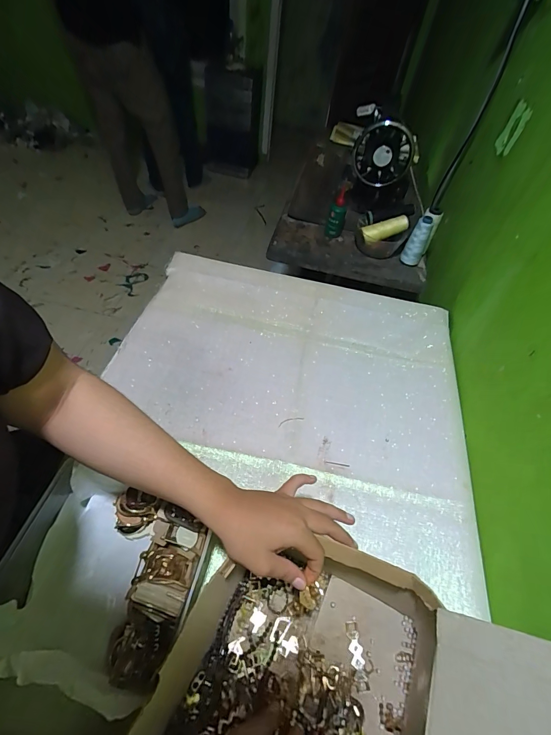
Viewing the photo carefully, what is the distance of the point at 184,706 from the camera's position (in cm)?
32.5

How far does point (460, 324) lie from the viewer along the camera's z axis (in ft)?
2.24

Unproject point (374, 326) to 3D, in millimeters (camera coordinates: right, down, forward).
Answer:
(197, -82, 689)

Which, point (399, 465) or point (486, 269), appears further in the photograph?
point (486, 269)

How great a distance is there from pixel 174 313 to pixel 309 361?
10.94 inches

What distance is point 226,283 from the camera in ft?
2.38

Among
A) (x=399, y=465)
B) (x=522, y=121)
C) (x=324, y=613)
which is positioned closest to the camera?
(x=324, y=613)

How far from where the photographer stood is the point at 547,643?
25.4cm

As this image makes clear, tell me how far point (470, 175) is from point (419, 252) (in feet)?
0.73

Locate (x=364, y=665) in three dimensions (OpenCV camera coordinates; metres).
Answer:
(0.094, 0.314, 0.364)

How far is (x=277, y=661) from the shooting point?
14.12 inches

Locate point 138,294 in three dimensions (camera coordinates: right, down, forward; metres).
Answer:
(-0.691, -0.369, 1.734)

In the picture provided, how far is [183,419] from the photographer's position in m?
0.53

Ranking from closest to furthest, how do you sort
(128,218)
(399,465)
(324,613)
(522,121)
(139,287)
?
1. (324,613)
2. (399,465)
3. (522,121)
4. (139,287)
5. (128,218)

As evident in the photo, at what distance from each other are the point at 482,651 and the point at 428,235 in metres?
0.74

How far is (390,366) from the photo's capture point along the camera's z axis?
2.092 feet

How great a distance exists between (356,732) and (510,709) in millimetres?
158

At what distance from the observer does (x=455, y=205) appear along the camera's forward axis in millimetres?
853

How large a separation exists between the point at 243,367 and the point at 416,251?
501 millimetres

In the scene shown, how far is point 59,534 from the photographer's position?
40.5cm

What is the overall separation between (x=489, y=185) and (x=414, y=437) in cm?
56.3

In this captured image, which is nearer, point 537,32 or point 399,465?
point 399,465

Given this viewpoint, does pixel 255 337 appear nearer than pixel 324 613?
No
